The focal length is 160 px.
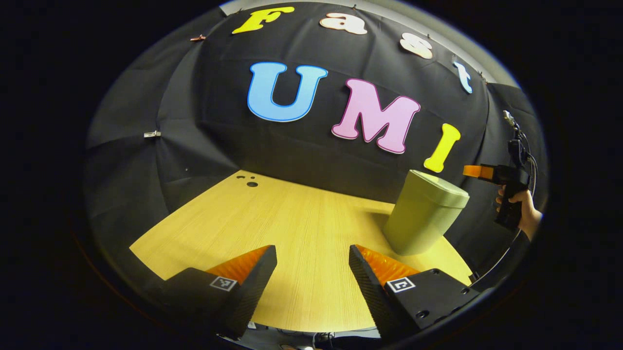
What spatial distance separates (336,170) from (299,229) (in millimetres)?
384

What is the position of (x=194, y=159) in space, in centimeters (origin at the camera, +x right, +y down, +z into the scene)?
(-61.9, -12.6, 65.1)

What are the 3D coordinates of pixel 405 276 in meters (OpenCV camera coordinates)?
(0.068, 0.080, 0.076)

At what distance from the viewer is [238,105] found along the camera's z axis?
58.2 cm

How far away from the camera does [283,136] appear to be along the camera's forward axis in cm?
67.6

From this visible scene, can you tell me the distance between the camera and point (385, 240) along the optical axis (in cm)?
49.2

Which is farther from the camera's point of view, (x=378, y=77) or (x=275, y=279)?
(x=378, y=77)

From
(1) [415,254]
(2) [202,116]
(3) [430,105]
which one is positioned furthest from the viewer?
(2) [202,116]

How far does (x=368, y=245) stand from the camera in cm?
46.1

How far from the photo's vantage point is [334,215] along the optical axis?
61.4cm

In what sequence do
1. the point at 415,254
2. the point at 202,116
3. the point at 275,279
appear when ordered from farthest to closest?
the point at 202,116, the point at 415,254, the point at 275,279

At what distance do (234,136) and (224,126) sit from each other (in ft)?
0.272

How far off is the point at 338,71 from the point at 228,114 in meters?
0.549

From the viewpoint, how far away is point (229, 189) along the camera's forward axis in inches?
24.14

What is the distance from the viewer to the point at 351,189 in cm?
78.1

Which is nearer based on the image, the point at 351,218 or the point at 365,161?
the point at 351,218

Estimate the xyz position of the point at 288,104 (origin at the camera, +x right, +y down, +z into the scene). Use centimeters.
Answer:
(-9.7, -36.5, 58.8)

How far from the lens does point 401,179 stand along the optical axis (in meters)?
0.687

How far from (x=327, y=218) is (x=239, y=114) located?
2.140 feet

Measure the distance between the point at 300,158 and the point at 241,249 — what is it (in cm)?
52.1

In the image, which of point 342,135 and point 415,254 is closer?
point 415,254

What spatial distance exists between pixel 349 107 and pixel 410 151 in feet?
1.199

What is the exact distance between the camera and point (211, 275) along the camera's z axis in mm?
69
